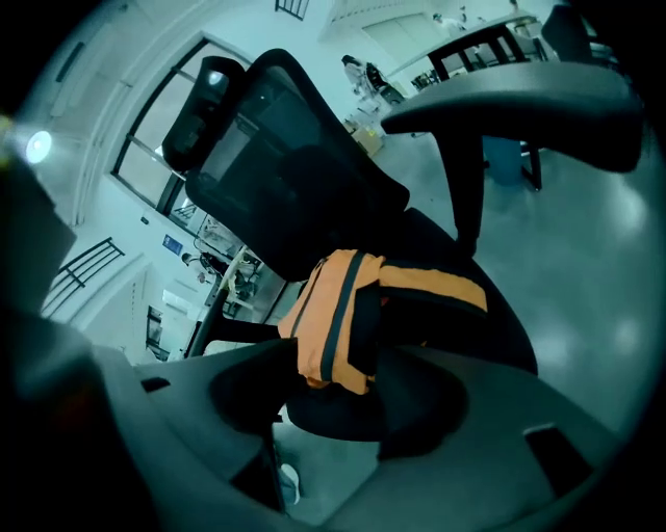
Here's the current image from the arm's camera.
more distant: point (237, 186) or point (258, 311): Point (258, 311)
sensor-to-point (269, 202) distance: 40.3 cm
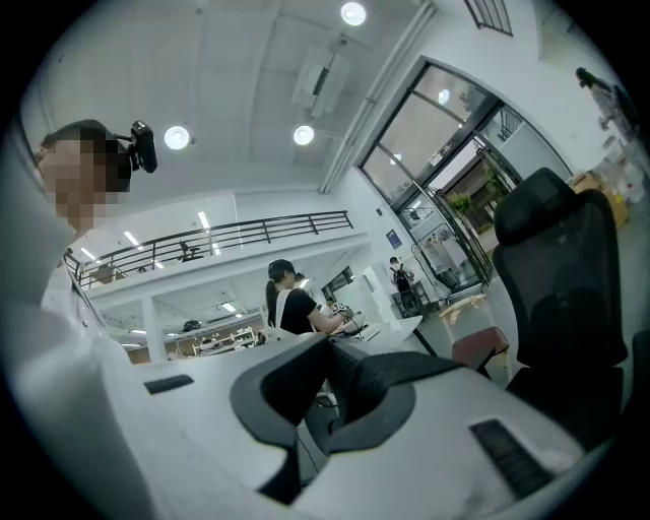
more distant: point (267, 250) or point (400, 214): Point (400, 214)
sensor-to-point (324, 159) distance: 507.8 cm
